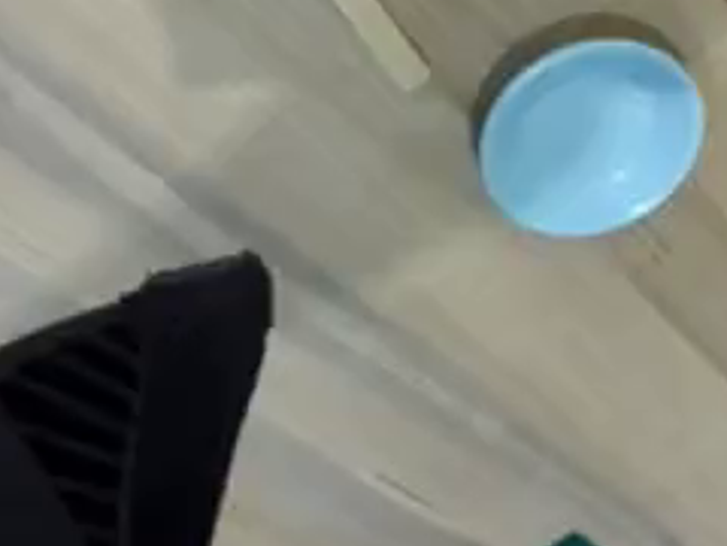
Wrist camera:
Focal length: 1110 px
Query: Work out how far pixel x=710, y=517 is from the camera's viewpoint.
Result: 531 mm
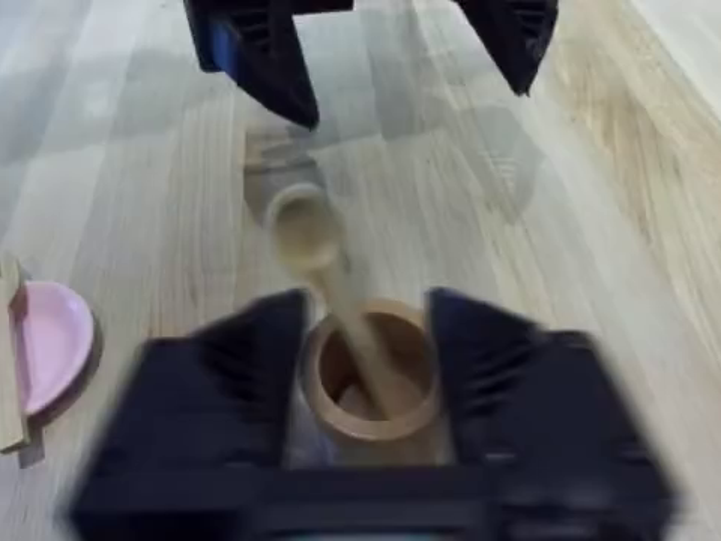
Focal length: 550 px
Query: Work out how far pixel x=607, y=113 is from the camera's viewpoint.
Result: 374 mm
